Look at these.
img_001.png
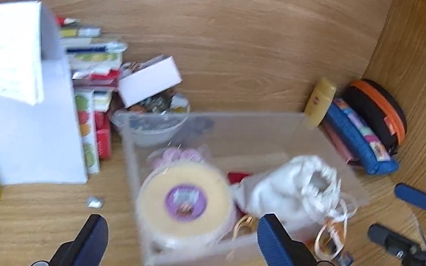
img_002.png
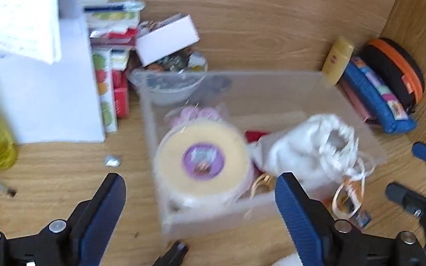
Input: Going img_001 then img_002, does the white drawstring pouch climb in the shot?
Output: yes
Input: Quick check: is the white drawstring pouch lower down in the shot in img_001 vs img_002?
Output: yes
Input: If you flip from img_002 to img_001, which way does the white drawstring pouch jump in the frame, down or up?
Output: down
